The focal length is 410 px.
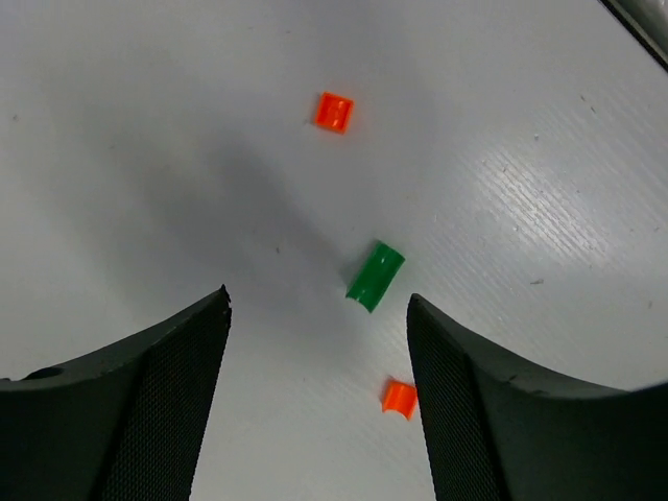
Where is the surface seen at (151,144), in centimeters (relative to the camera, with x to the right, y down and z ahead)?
(-9.7, -5.8, 21.8)

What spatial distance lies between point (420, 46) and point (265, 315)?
0.161m

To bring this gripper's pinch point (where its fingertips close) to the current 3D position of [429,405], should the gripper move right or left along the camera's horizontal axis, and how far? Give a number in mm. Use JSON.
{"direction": "right", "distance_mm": 33}

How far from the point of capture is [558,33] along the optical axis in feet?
0.634

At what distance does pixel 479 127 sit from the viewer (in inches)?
7.98

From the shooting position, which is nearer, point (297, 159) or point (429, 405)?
point (429, 405)

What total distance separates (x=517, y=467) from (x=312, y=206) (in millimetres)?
168

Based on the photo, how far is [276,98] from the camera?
20.9cm

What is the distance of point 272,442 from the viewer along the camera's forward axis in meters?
0.239

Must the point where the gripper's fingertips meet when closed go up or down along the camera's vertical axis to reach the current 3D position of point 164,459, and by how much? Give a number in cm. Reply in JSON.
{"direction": "down", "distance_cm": 3.1}

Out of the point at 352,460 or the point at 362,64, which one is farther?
the point at 352,460

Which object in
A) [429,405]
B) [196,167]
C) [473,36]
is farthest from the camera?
[196,167]

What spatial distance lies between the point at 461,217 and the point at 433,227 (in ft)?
0.049

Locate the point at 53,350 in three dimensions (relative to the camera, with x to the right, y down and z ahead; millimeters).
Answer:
(-167, 58, 242)

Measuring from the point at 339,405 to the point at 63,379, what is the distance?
0.181 metres

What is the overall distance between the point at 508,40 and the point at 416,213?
0.307 feet

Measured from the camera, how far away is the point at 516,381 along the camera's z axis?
74 millimetres

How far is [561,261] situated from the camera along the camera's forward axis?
8.25 inches

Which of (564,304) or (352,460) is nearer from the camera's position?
(564,304)

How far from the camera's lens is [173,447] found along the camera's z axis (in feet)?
0.330

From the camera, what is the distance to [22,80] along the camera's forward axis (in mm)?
218

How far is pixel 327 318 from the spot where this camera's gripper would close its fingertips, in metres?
0.078

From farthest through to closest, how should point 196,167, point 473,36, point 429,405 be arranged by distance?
point 196,167 → point 473,36 → point 429,405

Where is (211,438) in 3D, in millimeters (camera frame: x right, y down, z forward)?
(-72, 111, 242)

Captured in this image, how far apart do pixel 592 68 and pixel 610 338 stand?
0.137m

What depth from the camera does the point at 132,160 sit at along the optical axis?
0.721ft

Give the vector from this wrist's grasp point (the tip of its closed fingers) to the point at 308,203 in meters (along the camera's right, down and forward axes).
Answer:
(-0.007, -0.044, 0.066)
